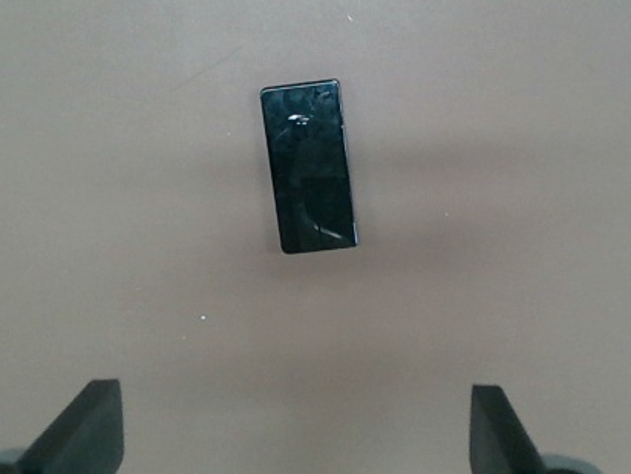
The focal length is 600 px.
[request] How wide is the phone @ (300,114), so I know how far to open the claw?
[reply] approx. 7.1 centimetres
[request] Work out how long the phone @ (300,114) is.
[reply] approx. 15.9 centimetres
